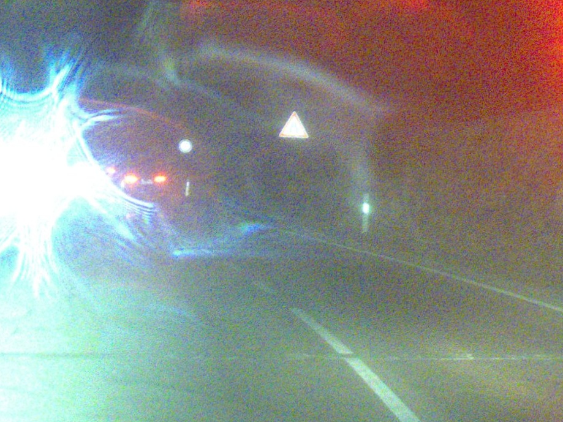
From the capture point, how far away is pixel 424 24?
5979 cm

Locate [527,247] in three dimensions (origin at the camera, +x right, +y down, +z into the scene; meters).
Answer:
(3.91, 0.57, 33.40)

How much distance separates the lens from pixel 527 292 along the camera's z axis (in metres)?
27.5

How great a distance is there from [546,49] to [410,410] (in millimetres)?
36584

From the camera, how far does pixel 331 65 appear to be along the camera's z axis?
59.7 metres

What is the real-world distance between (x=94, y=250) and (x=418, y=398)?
27278mm

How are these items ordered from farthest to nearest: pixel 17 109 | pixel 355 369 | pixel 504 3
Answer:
1. pixel 504 3
2. pixel 17 109
3. pixel 355 369

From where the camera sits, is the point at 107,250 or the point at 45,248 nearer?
the point at 45,248

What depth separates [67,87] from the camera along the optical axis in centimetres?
4123

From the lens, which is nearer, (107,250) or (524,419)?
(524,419)

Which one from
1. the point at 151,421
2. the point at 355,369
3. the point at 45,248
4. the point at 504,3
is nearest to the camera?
the point at 151,421

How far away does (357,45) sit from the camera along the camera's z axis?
195 ft

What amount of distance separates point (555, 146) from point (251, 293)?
27.3 metres

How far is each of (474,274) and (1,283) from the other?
500 inches

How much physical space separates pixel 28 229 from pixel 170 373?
25406 mm

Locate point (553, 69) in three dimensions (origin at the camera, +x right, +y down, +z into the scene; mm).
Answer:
(6440, -3338, 49781)

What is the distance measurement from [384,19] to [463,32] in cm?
909

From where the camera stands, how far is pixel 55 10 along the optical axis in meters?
41.0

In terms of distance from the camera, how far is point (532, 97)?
51145 mm

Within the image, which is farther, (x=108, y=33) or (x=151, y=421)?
(x=108, y=33)

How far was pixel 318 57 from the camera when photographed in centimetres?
5970

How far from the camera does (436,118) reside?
59.5 metres

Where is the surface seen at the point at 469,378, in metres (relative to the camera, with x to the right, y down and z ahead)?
(1.45, 1.28, 16.15)
